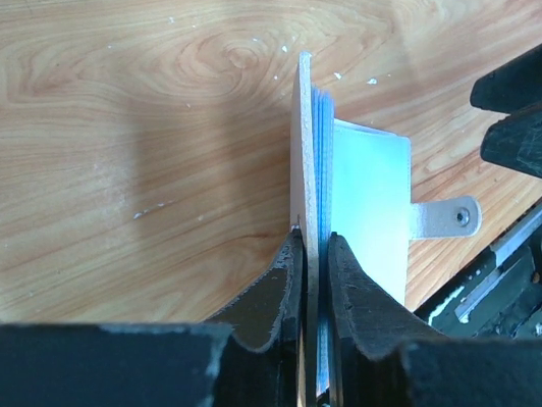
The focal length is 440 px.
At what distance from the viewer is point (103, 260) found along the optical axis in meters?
0.169

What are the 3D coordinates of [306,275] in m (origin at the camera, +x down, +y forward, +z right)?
(0.020, 0.120, 0.010)

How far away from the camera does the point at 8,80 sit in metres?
0.155

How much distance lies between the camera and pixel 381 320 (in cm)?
7.8

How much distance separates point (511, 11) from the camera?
337mm

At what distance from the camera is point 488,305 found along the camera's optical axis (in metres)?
0.305

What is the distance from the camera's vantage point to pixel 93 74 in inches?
6.65

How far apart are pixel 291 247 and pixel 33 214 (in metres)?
0.091

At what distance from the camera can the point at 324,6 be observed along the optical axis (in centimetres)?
22.9

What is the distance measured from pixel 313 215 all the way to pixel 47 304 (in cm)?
9.8

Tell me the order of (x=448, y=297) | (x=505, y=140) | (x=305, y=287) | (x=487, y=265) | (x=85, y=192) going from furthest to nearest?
(x=487, y=265), (x=448, y=297), (x=85, y=192), (x=505, y=140), (x=305, y=287)

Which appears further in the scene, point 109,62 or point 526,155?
point 109,62

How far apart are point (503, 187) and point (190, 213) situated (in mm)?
251

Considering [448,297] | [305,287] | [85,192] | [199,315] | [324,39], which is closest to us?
[305,287]

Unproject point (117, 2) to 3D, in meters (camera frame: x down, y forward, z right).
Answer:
(-0.077, 0.174, -0.058)

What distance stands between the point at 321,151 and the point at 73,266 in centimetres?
9.6

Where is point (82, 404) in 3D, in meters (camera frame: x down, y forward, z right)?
(0.014, 0.033, -0.013)

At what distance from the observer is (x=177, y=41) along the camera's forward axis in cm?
18.6

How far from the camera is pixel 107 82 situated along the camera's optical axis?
172mm

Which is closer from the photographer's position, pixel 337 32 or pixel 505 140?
pixel 505 140

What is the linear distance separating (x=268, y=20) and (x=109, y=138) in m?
0.095

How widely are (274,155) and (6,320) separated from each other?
0.121 m

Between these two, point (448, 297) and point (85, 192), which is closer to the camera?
point (85, 192)
